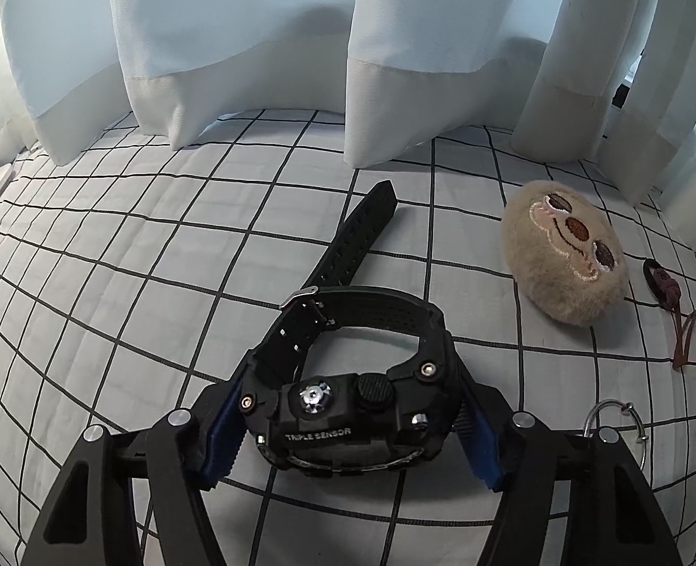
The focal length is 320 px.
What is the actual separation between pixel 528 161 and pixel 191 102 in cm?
25.6

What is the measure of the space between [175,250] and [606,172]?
338 millimetres

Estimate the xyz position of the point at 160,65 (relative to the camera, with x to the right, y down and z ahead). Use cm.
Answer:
(-12.8, -14.6, 15.0)

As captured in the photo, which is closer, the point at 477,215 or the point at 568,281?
the point at 568,281

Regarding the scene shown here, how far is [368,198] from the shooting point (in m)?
0.153

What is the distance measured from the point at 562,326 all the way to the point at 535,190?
0.069m

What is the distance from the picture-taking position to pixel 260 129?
0.219m

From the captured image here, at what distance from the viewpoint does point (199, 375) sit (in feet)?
0.402

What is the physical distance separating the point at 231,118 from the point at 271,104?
36mm

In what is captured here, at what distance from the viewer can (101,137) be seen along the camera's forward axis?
23.8 centimetres

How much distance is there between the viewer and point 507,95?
0.205 meters

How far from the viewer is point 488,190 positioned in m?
0.183

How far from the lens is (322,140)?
208 millimetres

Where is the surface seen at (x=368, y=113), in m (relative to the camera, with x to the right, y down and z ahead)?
(0.011, -0.095, 0.161)

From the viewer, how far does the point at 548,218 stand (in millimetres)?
119

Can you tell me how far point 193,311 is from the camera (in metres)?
0.138

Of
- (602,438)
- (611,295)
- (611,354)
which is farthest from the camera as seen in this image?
(611,354)

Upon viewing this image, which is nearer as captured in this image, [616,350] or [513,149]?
[616,350]

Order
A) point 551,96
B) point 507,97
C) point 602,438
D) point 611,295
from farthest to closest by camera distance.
1. point 507,97
2. point 551,96
3. point 611,295
4. point 602,438

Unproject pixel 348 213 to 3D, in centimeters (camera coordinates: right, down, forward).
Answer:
(0.0, -3.8, 17.0)

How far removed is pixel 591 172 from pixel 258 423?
0.303m

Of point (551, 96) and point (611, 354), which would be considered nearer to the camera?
point (611, 354)

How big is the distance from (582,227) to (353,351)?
0.387 feet
